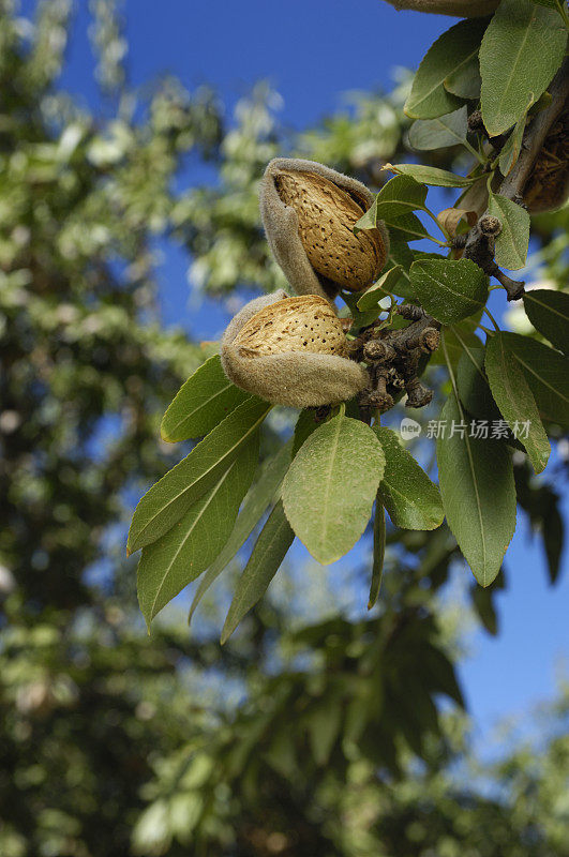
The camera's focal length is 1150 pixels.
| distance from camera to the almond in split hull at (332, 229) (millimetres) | 303 |
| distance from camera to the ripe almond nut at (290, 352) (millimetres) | 272 |
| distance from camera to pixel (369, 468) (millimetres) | 267 |
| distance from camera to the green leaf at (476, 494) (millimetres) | 300 |
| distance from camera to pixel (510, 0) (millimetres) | 310 |
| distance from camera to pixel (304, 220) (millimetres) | 304 |
